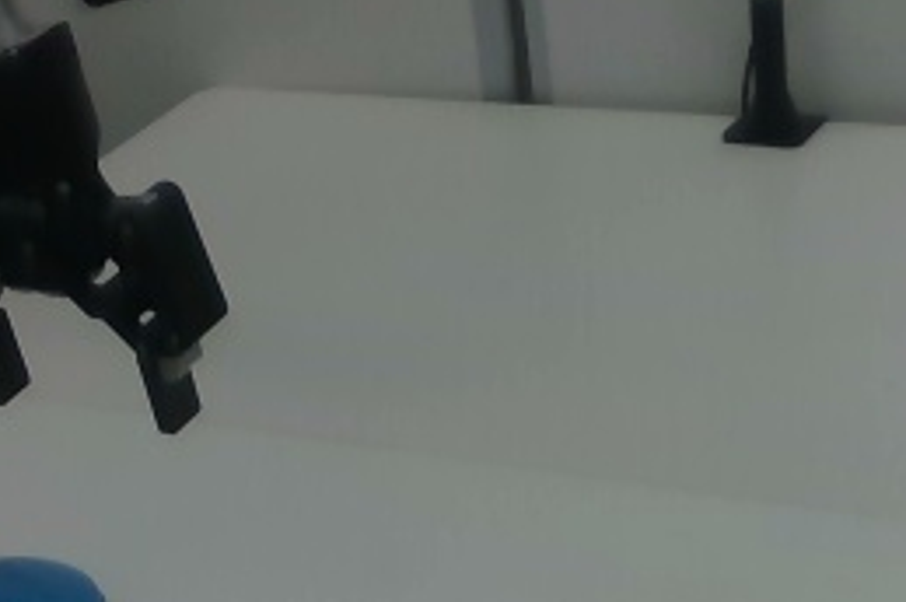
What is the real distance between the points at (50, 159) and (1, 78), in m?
0.04
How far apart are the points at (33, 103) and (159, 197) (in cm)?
5.7
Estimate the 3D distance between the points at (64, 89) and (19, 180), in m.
0.04
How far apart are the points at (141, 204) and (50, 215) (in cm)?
4.2
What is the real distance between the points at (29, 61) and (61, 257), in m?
0.08
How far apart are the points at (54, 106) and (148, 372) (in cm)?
11.1
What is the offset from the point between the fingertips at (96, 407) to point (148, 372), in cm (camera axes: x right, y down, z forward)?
2.9, -1.0, -4.7
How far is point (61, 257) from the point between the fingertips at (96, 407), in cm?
8.7
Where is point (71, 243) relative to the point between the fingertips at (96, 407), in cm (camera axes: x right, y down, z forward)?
0.3, -5.8, -7.2
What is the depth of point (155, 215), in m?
0.80
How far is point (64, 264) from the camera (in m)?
0.82
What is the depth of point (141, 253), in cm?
80.0
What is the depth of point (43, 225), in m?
0.82
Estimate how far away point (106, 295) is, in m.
0.82
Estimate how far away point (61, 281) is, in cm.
82.5
